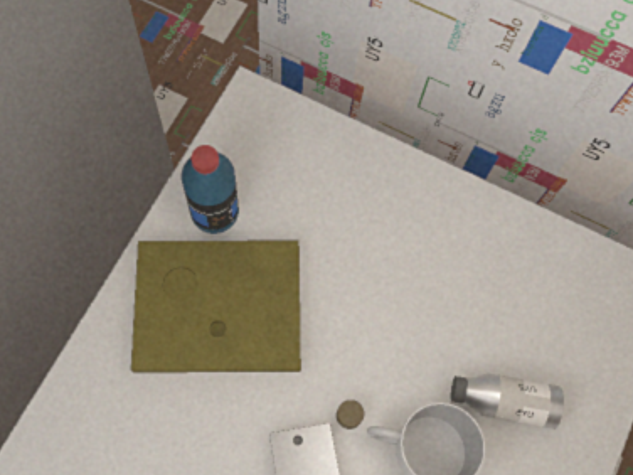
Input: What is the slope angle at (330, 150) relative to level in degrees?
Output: about 0°
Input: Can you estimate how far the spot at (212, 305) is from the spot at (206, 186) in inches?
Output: about 6in
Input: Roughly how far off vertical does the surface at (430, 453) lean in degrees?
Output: about 90°
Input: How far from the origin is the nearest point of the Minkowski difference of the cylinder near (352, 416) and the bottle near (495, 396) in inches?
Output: about 4in
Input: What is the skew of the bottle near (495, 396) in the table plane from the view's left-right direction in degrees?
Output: about 9°
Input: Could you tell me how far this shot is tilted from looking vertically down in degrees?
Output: about 19°
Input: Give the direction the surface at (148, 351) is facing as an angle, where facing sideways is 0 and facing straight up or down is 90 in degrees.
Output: about 90°
